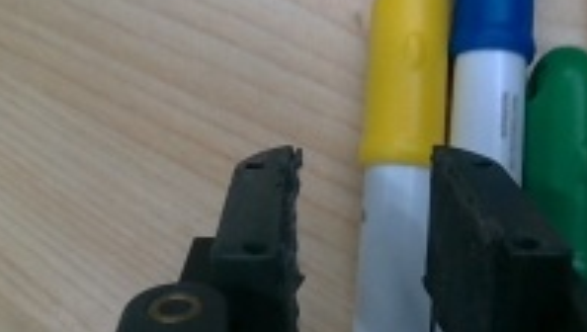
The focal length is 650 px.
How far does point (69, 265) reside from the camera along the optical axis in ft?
0.461

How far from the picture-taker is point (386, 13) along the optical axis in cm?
13.2

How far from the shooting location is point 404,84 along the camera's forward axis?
0.127 metres

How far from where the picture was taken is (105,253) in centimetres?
14.0

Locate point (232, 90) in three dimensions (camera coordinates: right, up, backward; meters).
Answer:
(-0.013, 0.017, -0.144)

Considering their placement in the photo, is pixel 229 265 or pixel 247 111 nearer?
pixel 229 265

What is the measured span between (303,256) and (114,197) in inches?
1.72

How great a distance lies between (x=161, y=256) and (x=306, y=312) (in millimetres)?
33

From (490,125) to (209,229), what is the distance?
0.062m

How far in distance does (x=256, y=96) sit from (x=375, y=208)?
3.9cm

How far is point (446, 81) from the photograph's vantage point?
0.432 feet

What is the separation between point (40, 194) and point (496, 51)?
10.2 centimetres

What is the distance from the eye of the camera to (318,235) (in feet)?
0.451

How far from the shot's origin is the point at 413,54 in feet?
0.420

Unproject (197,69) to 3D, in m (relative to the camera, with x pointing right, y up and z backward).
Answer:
(-0.022, 0.022, -0.146)

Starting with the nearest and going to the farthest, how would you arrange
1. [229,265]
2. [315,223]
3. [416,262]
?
[229,265] → [416,262] → [315,223]

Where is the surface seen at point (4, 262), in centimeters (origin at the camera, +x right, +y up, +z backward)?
(-6.3, -2.1, -14.2)

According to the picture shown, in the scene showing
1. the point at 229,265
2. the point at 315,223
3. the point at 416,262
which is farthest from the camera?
the point at 315,223

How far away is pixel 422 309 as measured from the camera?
101 mm

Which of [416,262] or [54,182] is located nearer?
[416,262]

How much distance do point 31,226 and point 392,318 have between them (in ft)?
0.275

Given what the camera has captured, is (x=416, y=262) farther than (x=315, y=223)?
No

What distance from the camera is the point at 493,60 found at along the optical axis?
0.127 m
